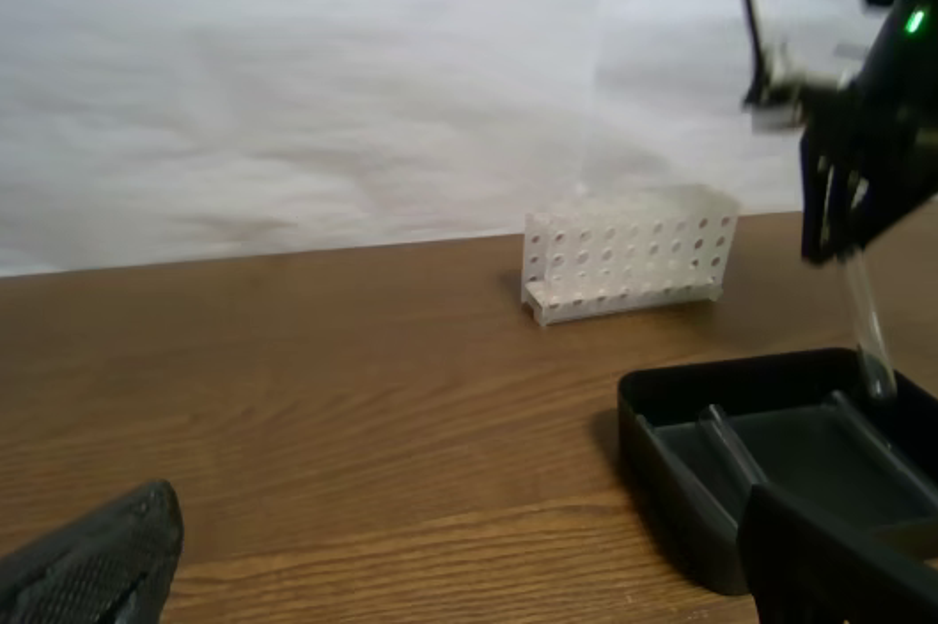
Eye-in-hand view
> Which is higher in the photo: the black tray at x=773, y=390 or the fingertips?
The black tray at x=773, y=390.
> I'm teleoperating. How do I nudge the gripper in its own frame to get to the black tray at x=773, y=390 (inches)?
7.7 in right; 5.8 in down; 10.2 in forward.
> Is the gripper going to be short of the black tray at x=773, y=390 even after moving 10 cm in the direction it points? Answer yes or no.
yes
